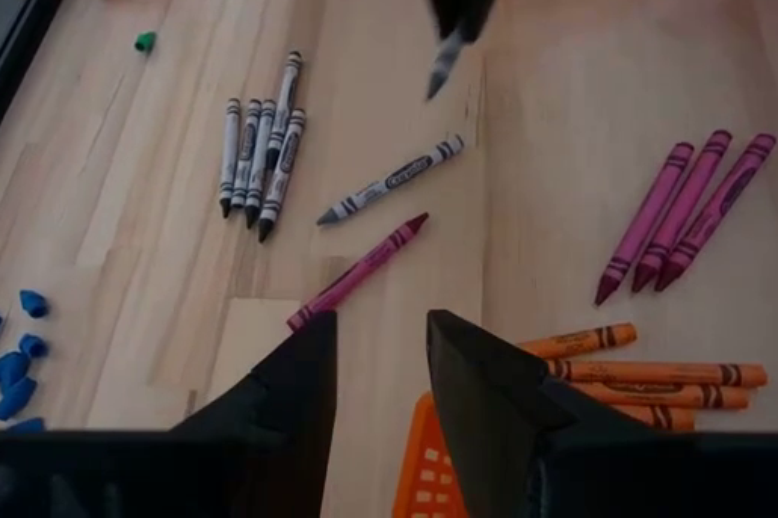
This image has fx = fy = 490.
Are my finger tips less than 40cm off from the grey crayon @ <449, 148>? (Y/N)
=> Y
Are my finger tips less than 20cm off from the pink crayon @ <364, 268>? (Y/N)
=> Y
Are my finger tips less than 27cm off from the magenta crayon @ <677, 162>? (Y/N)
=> Y
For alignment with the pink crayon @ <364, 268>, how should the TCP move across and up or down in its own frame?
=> left: 0.1cm / down: 3.8cm
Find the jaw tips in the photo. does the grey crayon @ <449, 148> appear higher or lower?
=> higher
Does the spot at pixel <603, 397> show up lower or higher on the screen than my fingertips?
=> lower
